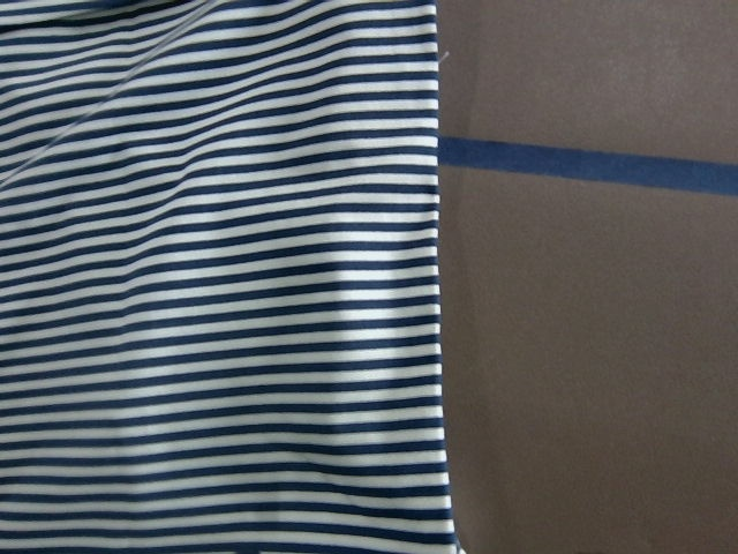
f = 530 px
Point (104, 209) — depth?
1: 39.4 cm
2: 11.2 cm
3: 21.0 cm
3
How much distance separates the camera from point (93, 336)?
1: 11.4 cm
2: 20.3 cm
3: 3.6 cm
4: 6.4 cm
2
Please tell me the depth of point (29, 517) as seen from the camera.
1: 19.8 cm
2: 27.8 cm
3: 14.1 cm
1
What's the distance to point (607, 23) from the camera position?
1: 10.2 cm
2: 18.1 cm
2
